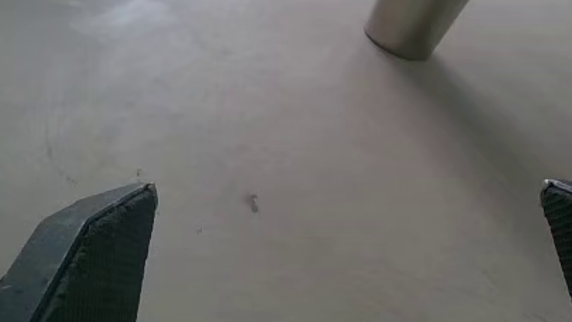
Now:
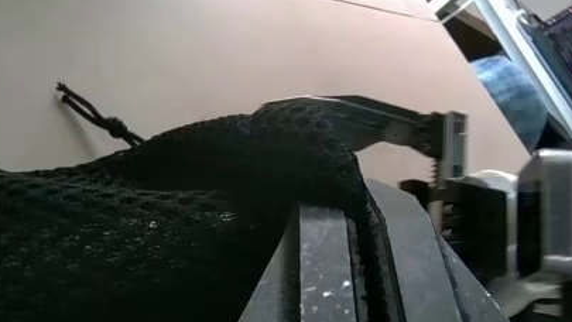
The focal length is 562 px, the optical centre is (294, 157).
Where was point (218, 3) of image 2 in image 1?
out of view
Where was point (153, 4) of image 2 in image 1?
out of view
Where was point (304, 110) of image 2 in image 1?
on the gripper
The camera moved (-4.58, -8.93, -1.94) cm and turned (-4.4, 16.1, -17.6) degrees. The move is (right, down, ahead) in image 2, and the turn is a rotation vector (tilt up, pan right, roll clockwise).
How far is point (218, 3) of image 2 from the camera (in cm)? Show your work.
In image 1: out of view, so can't triangulate
Depth by eye ≈ 33.1 cm
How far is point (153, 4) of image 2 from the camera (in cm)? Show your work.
In image 1: out of view, so can't triangulate
Depth by eye ≈ 28.3 cm
